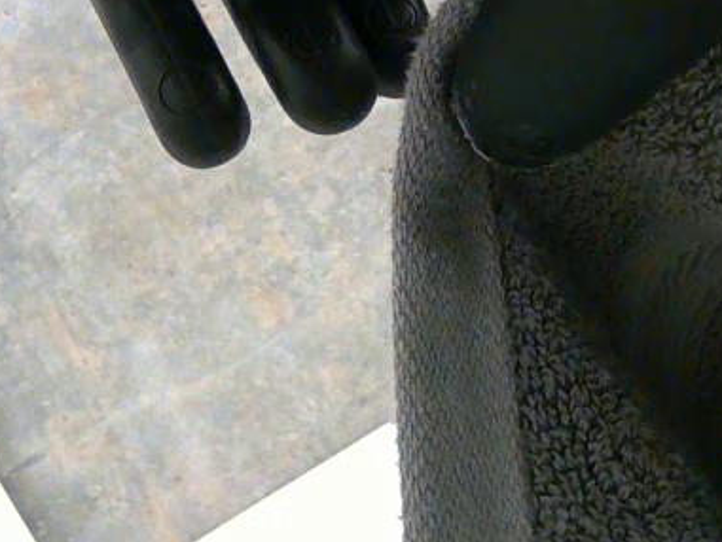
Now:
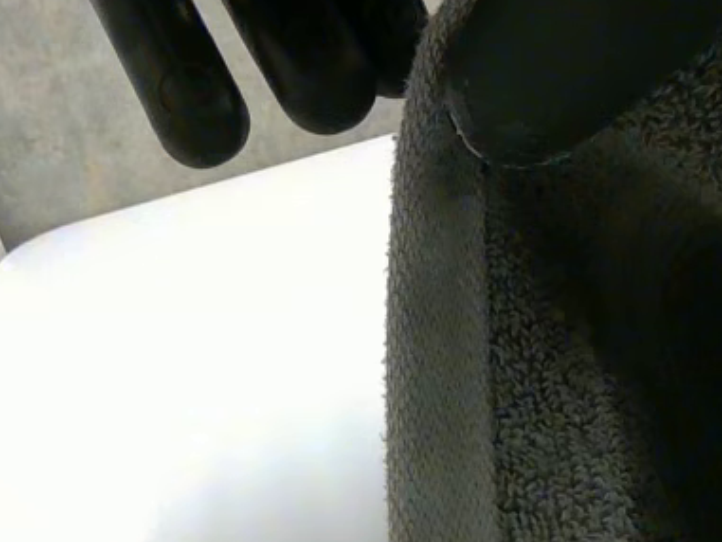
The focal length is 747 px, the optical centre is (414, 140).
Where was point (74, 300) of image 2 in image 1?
out of view
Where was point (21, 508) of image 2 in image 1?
out of view
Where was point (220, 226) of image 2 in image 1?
out of view
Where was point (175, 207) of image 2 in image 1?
[247, 530]
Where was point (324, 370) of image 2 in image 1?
out of view
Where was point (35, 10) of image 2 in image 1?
[80, 371]
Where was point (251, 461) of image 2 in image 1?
out of view
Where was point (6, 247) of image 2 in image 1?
out of view
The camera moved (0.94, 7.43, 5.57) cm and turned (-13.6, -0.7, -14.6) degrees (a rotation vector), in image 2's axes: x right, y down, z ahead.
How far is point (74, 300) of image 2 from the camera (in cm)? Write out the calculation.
In image 1: out of view, so can't triangulate
Depth by eye ~ 51.2 cm
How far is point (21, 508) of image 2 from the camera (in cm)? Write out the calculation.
In image 1: out of view, so can't triangulate
Depth by eye ~ 33.1 cm
